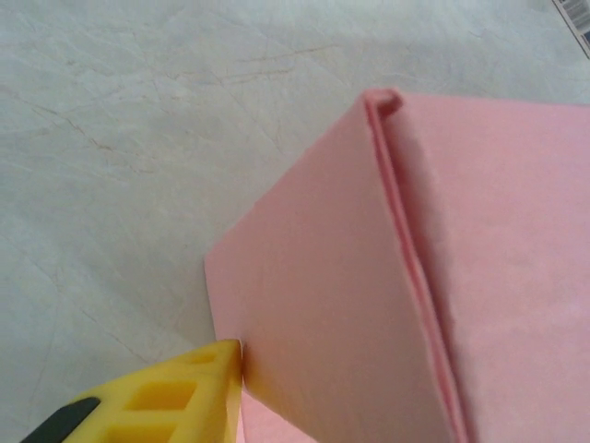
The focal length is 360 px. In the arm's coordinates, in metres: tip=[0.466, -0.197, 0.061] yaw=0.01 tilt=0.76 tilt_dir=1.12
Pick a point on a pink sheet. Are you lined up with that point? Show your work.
Pink sheet: pixel (443, 203)
Spot straight below the gripper: (251, 343)
Gap right in the picture ≈ -0.003 m
Gap up in the picture ≈ 0.027 m
Picture right, in the arm's axes = (cos(yaw), sin(yaw)) = (cos(0.01), sin(0.01)) = (1.000, 0.010)
Picture up, in the arm's axes = (-sin(yaw), cos(yaw)) = (-0.010, 1.000)
Move = gap right × picture right + gap up × picture up = -0.003 × (1.000, 0.010) + 0.027 × (-0.010, 1.000) = (-0.003, 0.027) m
Goal = tip + move = (0.466, -0.197) + (-0.003, 0.027) = (0.463, -0.170) m
Distance to move = √((-0.003)² + 0.027²) = 0.027 m
Lined up (within 0.02 m)? 0.027 ≥ 0.02, so no
